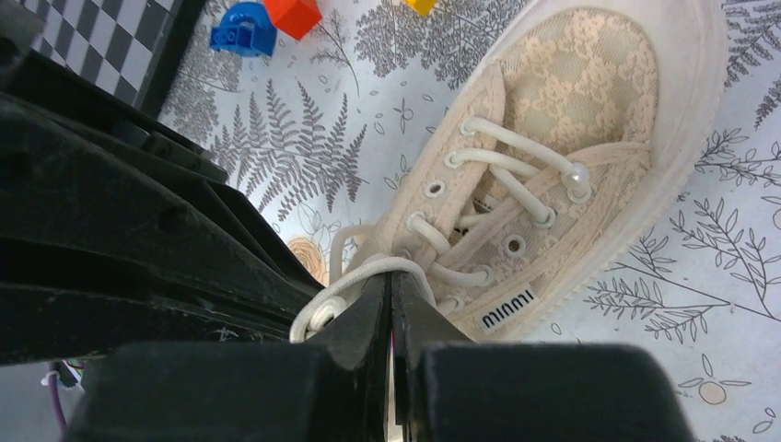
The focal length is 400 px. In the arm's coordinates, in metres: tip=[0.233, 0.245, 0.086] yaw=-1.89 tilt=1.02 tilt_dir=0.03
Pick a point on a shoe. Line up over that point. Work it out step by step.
Shoe: at (475, 209)
Going straight down, the gripper lands at: (392, 274)
Offset right in the image ≈ 0.025 m
Offset up in the image ≈ 0.025 m
Image right, in the arm's axes = (cos(yaw), sin(yaw)) = (cos(-1.89), sin(-1.89)) = (-0.314, -0.949)
Image up, in the arm's axes = (-sin(yaw), cos(yaw)) = (0.949, -0.314)
Move = offset right · image right + offset up · image up = 0.025 · (-0.314, -0.949) + 0.025 · (0.949, -0.314) = (0.016, -0.032) m
Target = tip + move = (0.233, 0.245) + (0.016, -0.032) = (0.249, 0.213) m
Length of the move = √(0.016² + (-0.032)²) = 0.036 m
Lined up before the move (within 0.02 m)? 0.036 ≥ 0.02, so no
